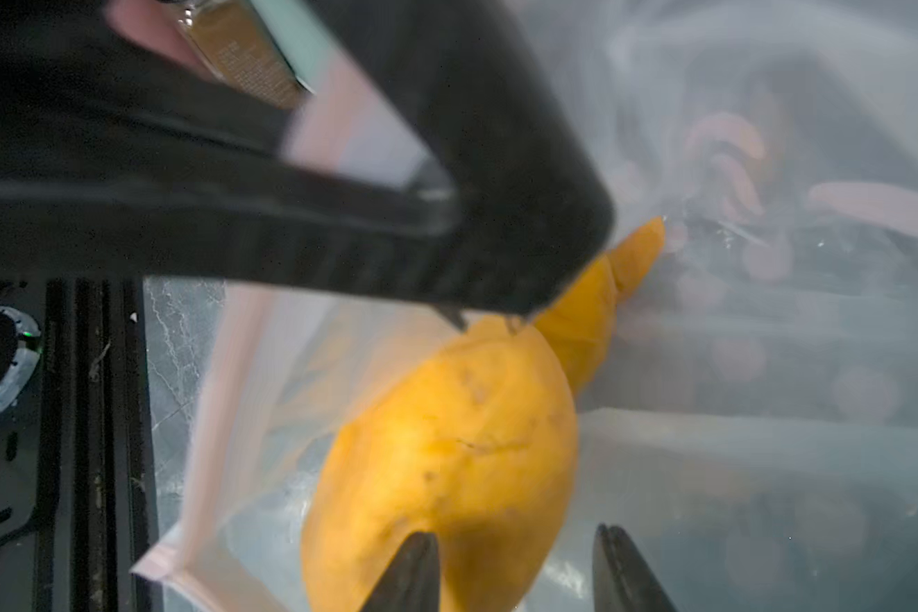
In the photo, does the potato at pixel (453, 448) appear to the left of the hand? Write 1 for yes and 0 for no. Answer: 1
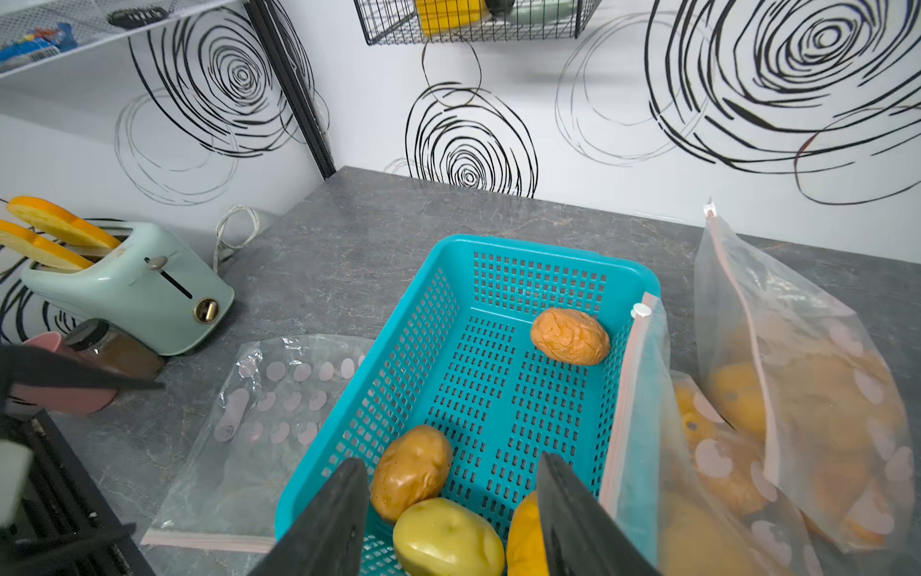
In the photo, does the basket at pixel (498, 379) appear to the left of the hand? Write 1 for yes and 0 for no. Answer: 0
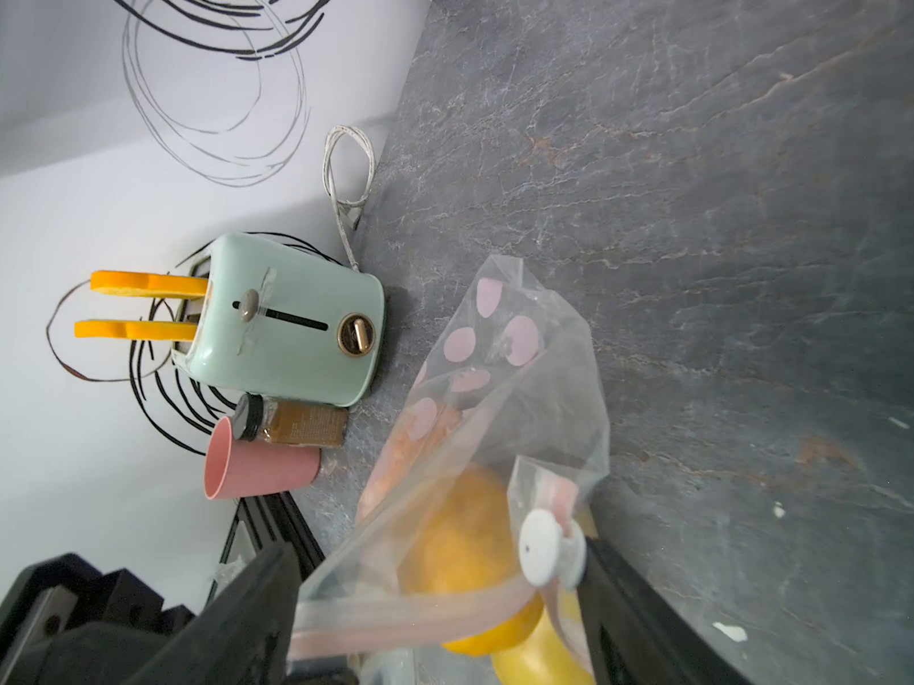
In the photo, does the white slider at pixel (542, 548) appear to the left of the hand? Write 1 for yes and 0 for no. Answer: 0
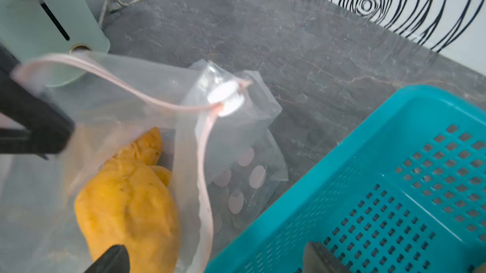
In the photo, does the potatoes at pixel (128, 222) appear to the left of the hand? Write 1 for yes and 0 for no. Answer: 1
